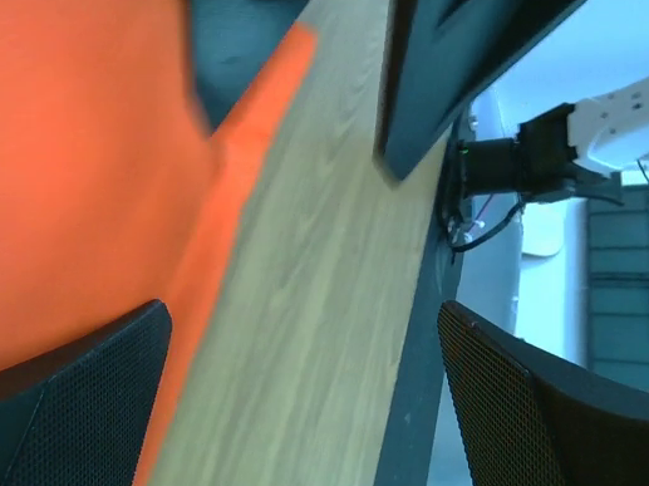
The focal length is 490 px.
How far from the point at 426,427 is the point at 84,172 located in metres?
0.423

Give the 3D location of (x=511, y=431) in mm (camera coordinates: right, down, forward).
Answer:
(35, 35, 91)

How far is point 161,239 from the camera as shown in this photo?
174 millimetres

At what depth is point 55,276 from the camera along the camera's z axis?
138 millimetres

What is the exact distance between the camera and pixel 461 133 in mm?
612

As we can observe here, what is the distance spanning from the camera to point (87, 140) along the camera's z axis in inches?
5.80

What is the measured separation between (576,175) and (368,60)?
25.5 centimetres

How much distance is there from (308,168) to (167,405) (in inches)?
6.13

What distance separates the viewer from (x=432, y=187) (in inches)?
20.38

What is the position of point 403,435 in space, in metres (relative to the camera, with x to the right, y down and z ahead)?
(0.068, 0.165, 0.419)

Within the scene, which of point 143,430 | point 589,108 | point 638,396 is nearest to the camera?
point 638,396

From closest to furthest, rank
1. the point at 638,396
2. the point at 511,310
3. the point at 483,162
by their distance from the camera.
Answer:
the point at 638,396, the point at 483,162, the point at 511,310

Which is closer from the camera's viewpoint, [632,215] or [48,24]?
[48,24]

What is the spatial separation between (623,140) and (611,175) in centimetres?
6.4

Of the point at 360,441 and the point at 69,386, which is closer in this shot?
the point at 69,386

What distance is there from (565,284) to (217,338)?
2951mm

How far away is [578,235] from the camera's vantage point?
9.797 ft

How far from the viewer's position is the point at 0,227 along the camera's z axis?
12.5 cm

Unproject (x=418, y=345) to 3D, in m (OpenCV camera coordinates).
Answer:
(0.088, 0.097, 0.460)

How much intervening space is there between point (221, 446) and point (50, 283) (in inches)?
4.40

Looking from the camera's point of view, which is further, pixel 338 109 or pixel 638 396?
pixel 338 109

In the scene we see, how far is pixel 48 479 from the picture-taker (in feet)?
0.272

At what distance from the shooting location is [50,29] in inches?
5.42
